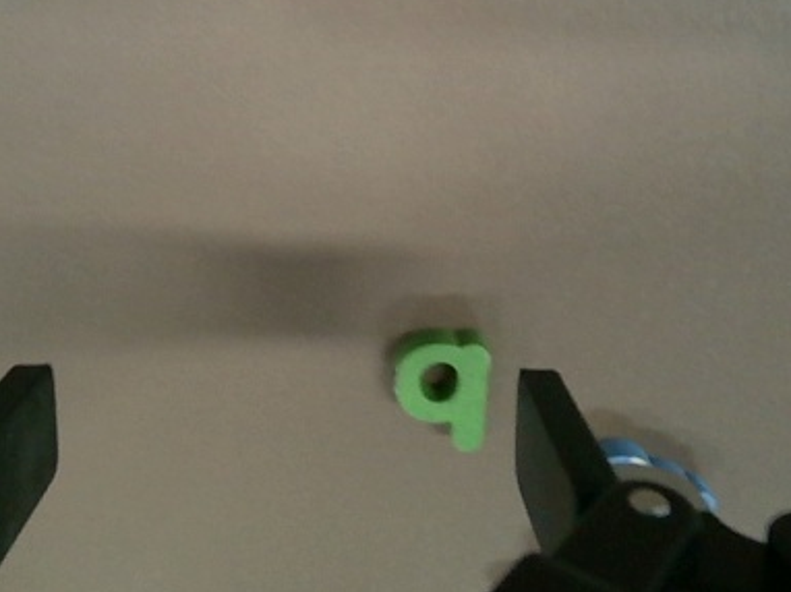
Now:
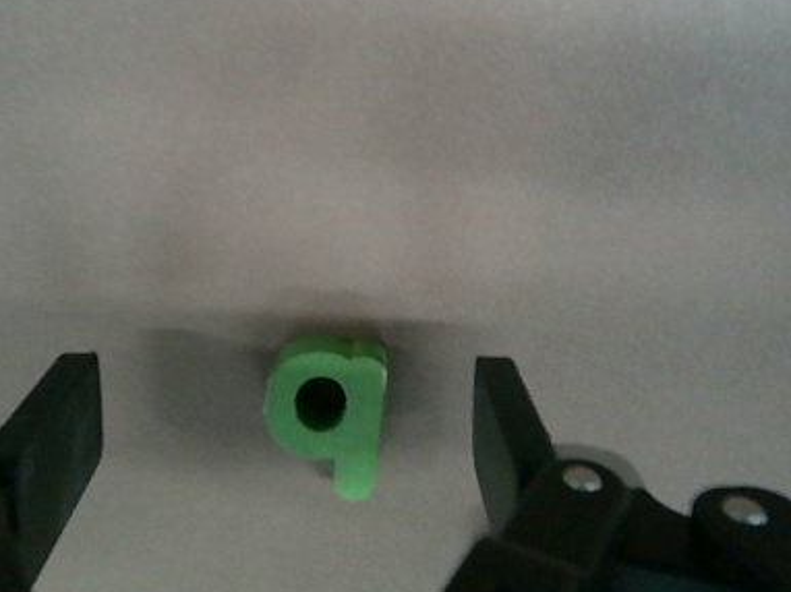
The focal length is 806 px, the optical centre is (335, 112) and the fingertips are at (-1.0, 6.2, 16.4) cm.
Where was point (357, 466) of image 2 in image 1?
[469, 426]
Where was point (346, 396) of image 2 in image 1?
[459, 375]
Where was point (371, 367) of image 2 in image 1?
[477, 351]
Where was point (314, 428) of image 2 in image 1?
[434, 399]
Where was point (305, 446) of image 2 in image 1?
[428, 413]
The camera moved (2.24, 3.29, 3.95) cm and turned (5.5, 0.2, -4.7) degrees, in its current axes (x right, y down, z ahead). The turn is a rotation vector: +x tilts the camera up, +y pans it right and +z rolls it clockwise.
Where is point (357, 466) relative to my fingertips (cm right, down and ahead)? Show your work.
Match in image 1: (469, 426)
Lens distortion: small
Without the rotation = (469, 426) rotated by (-5.5, -0.2, 4.7) degrees = (441, 529)
Parallax in x = 441 - 357 = 84 px
Pixels from centre = 441 - 335 = 106 px
Depth = (focal length · move right - pixels from centre · move ahead) / parallax = (806 · 2.24 - 106 · 3.95) / 84 = (1805.44 - 418.7) / 84 = 1386.74 / 84 = 16.5 cm
Right of the camera = (x - centre x) · depth / focal length = (357 - 335) · 16.5 / 806 = 0.5 cm
Down from the camera = (y - centre y) · depth / focal length = (466 - 112) · 16.5 / 806 = 7.2 cm
Offset = (right, down, depth) - fingertips = (0.5, 7.2, 16.5) - (-1.0, 6.2, 16.4) = (1.5, 1.0, 0.1) cm
Is that point where the fingertips would close? maybe
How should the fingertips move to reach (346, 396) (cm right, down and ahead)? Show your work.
Match in image 1: (459, 375)
Lens distortion: small
Without the rotation = (459, 375) rotated by (-5.5, -0.2, 4.7) degrees = (435, 473)
Parallax in x = 435 - 346 = 89 px
Pixels from centre = 435 - 335 = 100 px
Depth = (focal length · move right - pixels from centre · move ahead) / parallax = (806 · 2.24 - 100 · 3.95) / 89 = (1805.44 - 395) / 89 = 1410.44 / 89 = 15.8 cm
Right of the camera = (x - centre x) · depth / focal length = (346 - 335) · 15.8 / 806 = 0.2 cm
Down from the camera = (y - centre y) · depth / focal length = (396 - 112) · 15.8 / 806 = 5.6 cm
Offset = (right, down, depth) - fingertips = (0.2, 5.6, 15.8) - (-1.0, 6.2, 16.4) = (1.2, -0.6, -0.6) cm
Is that point where the fingertips would close? yes
